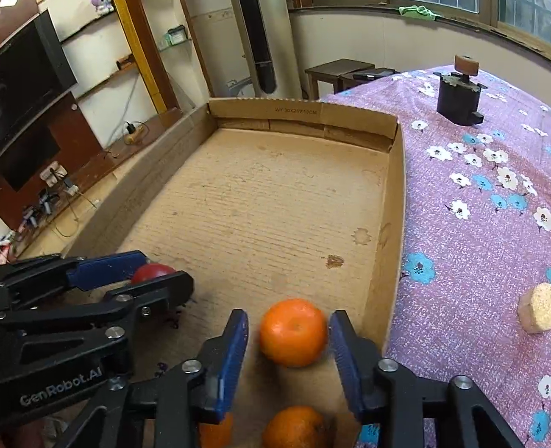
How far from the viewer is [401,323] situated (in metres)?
0.130

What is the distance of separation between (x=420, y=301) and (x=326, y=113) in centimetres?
18.4

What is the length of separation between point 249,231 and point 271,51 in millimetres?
1793

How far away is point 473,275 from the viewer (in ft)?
0.450

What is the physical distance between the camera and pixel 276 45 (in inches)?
59.35

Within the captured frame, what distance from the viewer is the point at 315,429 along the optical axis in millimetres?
81

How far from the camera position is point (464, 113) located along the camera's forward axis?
0.244 m

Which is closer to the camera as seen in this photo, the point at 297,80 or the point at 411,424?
the point at 411,424

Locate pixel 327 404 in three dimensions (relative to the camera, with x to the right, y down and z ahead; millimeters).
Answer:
(26, 90, 107)

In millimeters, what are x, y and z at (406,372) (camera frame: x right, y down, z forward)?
(42, 47, 66)

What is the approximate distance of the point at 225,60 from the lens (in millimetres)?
1729

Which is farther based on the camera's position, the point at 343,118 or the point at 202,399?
the point at 343,118

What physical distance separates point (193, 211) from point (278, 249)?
8.0 cm

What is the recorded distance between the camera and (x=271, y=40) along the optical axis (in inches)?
57.46

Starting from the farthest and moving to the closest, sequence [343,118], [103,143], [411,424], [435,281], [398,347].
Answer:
1. [103,143]
2. [343,118]
3. [435,281]
4. [398,347]
5. [411,424]

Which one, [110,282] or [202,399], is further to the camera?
[110,282]

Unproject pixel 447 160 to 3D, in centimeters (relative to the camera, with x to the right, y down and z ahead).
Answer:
(16.9, -6.8, 21.5)

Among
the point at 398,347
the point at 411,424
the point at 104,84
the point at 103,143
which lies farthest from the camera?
the point at 103,143

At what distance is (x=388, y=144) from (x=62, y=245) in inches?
73.77

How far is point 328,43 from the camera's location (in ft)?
4.830

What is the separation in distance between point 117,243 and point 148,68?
6.002 feet

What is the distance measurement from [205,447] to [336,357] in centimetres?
7.2

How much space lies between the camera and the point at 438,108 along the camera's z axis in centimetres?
27.5
